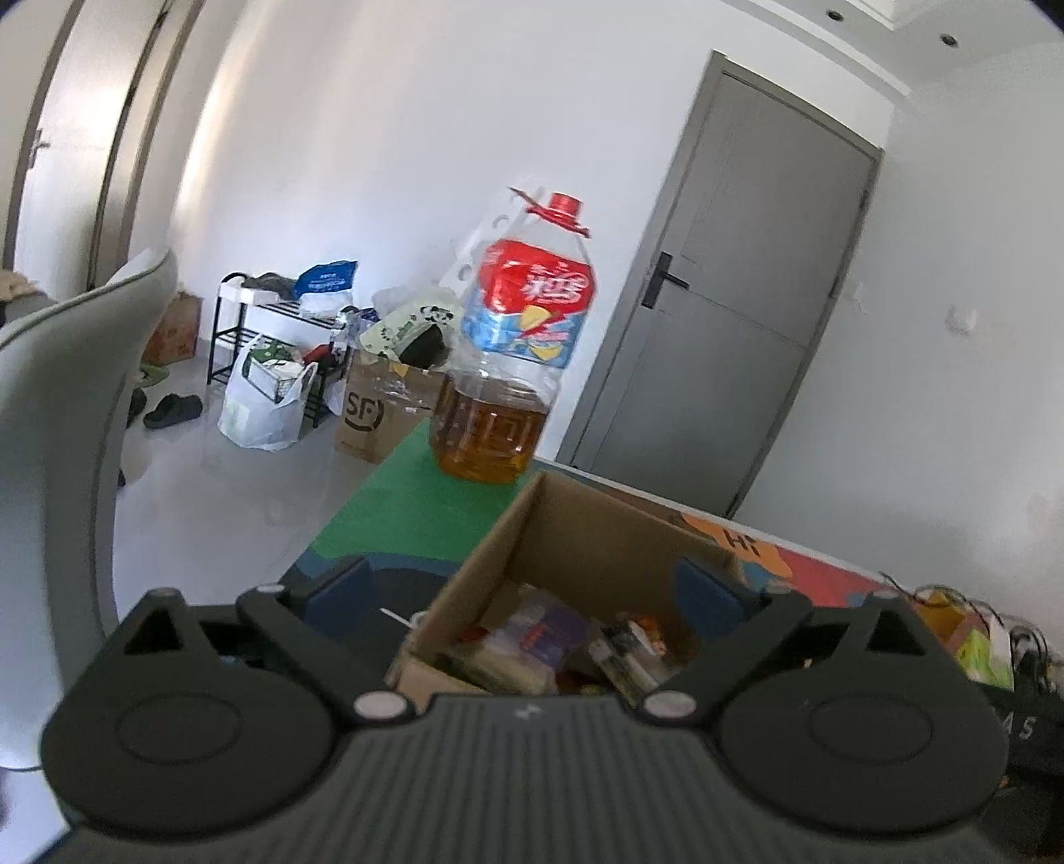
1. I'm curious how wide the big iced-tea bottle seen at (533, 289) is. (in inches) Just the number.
4.2
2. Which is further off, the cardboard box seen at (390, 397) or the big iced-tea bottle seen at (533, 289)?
cardboard box
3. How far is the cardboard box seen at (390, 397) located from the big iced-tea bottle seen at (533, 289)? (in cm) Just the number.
138.0
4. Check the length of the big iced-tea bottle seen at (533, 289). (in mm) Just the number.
290
